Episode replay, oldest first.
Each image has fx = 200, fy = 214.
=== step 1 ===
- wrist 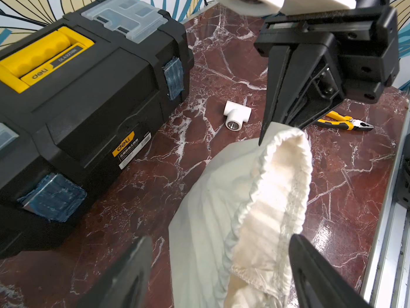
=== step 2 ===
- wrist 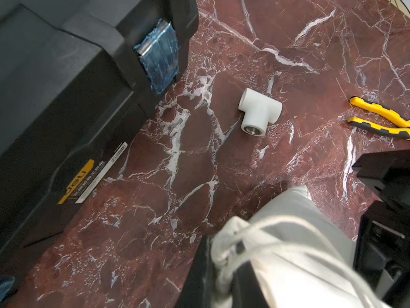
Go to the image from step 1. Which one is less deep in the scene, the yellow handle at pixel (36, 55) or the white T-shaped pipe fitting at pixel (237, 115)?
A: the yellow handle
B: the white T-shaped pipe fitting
A
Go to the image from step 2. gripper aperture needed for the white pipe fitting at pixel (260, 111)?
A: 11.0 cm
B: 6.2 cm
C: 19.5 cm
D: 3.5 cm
B
